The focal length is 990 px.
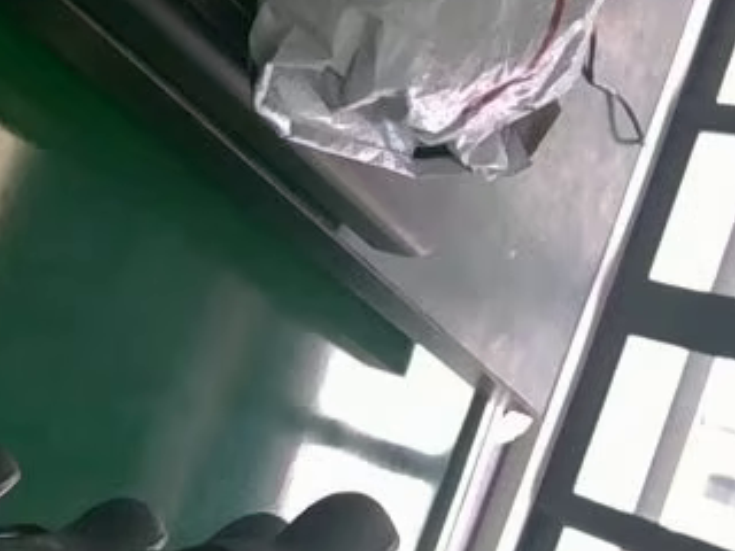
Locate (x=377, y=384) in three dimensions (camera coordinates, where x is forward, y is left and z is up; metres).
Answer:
(0.564, -0.003, -0.060)

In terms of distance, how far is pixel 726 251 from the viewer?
81.35 inches

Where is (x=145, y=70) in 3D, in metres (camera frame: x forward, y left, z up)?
(0.302, 0.069, 0.064)

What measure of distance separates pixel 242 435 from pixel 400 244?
134mm

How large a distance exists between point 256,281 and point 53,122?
14.4 cm

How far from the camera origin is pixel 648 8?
2.070 ft

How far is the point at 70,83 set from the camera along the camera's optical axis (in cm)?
33.5

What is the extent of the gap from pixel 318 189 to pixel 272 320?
0.398 ft

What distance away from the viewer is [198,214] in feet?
1.339

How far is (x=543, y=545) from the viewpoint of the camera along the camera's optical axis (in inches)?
76.79

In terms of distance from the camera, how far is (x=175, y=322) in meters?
0.413

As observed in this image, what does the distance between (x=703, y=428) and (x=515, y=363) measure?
1476 millimetres

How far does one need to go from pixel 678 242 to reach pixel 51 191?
1.866 meters

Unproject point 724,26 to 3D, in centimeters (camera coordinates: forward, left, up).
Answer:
(217.7, -68.3, 49.5)

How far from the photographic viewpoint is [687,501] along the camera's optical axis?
1.933 metres

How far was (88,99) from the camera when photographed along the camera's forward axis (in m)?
0.344

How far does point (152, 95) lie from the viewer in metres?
0.321
